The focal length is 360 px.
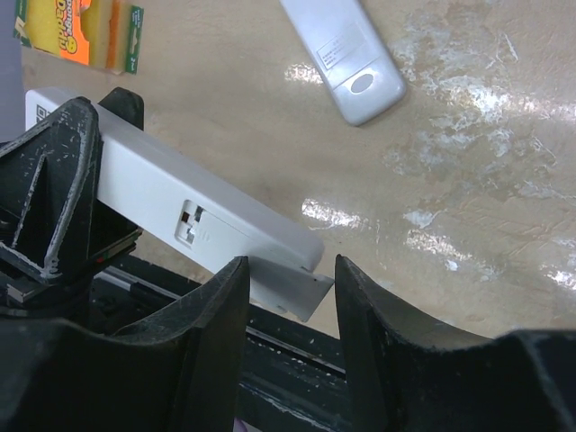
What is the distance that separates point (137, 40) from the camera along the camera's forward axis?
0.385m

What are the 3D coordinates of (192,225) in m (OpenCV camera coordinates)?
(-0.044, 0.002, 0.153)

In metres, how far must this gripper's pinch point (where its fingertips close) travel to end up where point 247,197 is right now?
0.035

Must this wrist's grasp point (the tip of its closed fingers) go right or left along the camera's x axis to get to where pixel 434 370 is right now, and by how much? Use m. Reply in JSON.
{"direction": "right", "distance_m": 0.021}

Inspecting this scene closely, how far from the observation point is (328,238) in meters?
0.339

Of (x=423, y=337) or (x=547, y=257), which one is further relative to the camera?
(x=547, y=257)

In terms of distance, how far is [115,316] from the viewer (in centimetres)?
43.1

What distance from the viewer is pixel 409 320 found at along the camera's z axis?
0.080m

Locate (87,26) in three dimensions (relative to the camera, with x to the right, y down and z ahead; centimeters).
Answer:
(-20.9, -19.7, 35.3)

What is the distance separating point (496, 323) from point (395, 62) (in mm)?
229

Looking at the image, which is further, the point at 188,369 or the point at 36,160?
the point at 36,160

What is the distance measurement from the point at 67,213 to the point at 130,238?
0.056 m

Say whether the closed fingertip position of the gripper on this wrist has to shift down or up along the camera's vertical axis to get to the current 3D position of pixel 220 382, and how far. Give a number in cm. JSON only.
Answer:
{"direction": "down", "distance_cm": 2.3}

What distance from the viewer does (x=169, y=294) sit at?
44.6cm

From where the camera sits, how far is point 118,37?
37.8cm

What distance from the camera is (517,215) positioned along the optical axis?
269mm

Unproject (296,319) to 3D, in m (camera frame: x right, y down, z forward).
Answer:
(0.001, 0.103, 0.370)

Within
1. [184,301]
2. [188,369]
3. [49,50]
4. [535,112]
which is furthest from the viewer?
[49,50]

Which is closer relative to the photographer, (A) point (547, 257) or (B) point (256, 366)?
(A) point (547, 257)

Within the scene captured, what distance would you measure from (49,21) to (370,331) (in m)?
0.463

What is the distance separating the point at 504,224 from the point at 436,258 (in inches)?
2.31

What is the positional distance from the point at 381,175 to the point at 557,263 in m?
0.149

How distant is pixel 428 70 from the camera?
0.275 metres

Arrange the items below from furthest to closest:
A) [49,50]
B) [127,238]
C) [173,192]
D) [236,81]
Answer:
1. [49,50]
2. [236,81]
3. [127,238]
4. [173,192]

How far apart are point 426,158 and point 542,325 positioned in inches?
6.31

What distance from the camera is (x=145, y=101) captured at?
0.398 m

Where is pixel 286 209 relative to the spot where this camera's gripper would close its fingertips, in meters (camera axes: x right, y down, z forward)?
(-0.007, -0.030, 0.201)
